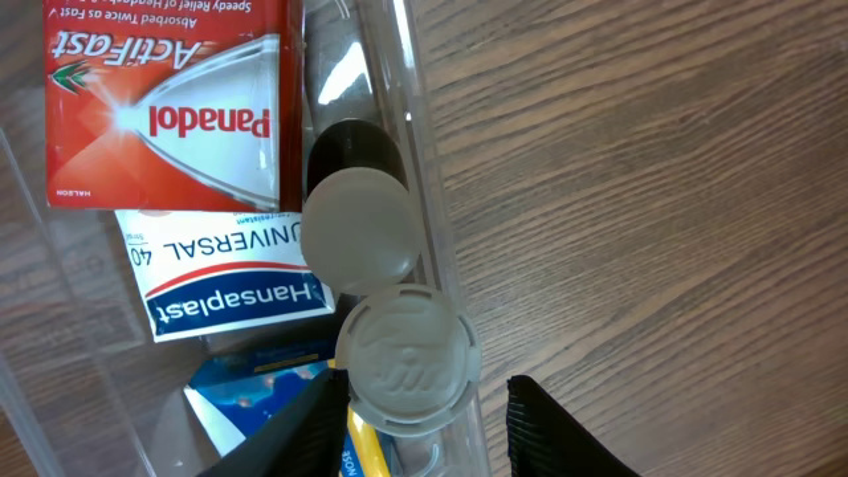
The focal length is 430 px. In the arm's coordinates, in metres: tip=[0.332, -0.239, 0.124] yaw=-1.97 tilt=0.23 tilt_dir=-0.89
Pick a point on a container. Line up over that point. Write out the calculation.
Container: at (93, 382)
Going straight down, the gripper lands at: (420, 389)
Error right in the picture ≈ -0.161 m
Error up in the picture ≈ -0.074 m
Picture right, in the arm's axes = (cos(yaw), sin(yaw)) = (cos(-1.97), sin(-1.97)) = (-0.389, -0.921)
Picture up, in the arm's axes = (-sin(yaw), cos(yaw)) = (0.921, -0.389)
Move = error right × picture right + error up × picture up = -0.161 × (-0.389, -0.921) + (-0.074) × (0.921, -0.389) = (-0.006, 0.177) m
Goal = tip + move = (0.332, -0.239) + (-0.006, 0.177) = (0.326, -0.062) m
Distance to move = √((-0.006)² + 0.177²) = 0.177 m
Lined up to begin with (within 0.02 m)? 0.177 ≥ 0.02, so no
